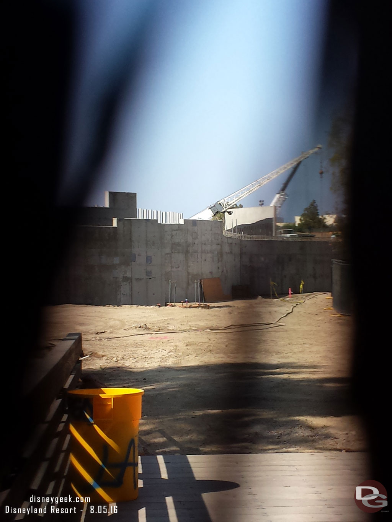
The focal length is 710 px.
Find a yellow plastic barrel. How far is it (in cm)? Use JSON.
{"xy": [104, 443], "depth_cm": 499.5}
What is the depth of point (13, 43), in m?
3.896
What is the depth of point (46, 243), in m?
4.001
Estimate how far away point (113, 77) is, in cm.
394.0
